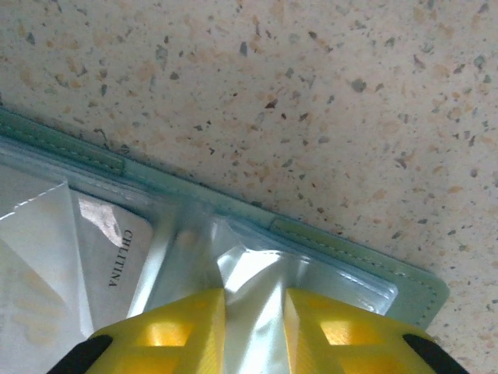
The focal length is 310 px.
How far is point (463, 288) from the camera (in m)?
0.096
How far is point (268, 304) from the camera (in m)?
0.093
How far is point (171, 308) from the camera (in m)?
0.076
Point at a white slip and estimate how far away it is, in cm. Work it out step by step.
Location: (110, 258)
Edge pixels: (81, 260), (148, 250)
Span in pixels = √((148 - 81)² + (260 - 250)²) = 68 px
Real span ≈ 2.0 cm
Depth = focal length × real span / span in pixels = 310 × 2.0 / 68 = 9.1 cm
